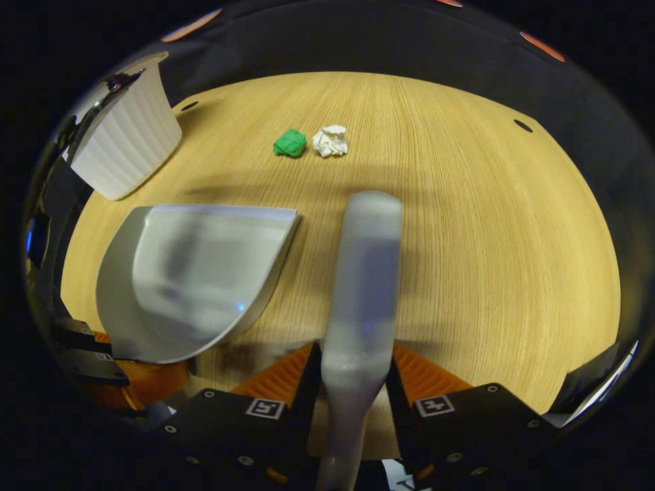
<question>Measure the straight-line distance from the spot at pixel [352, 101] to the counter located at [487, 239]. Answer in inches.</question>
<answer>11.1 in.</answer>
<question>the depth at the green scrap located at [290, 142] (inches)?</question>
<answer>8.1 in.</answer>
<question>Work out which of the counter located at [487, 239] and the spot at pixel [507, 138] is closer to the camera.</question>
<answer>The counter located at [487, 239].</answer>
<question>please estimate depth for the spot at pixel [513, 343]
Answer in inches.</question>
<answer>4.8 in.</answer>
<question>Estimate depth: the spot at pixel [419, 306]. Answer in inches.</question>
<answer>5.8 in.</answer>
<question>The spot at pixel [191, 187] vs the spot at pixel [352, 101], which is nearer the lens?</question>
<answer>The spot at pixel [191, 187].</answer>
